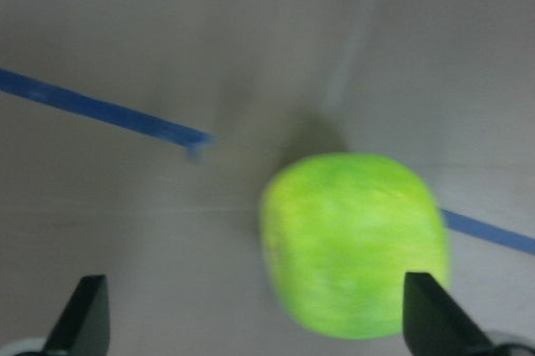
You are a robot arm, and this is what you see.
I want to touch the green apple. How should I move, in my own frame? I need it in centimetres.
right 4.1 centimetres, up 1.1 centimetres, forward 3.2 centimetres
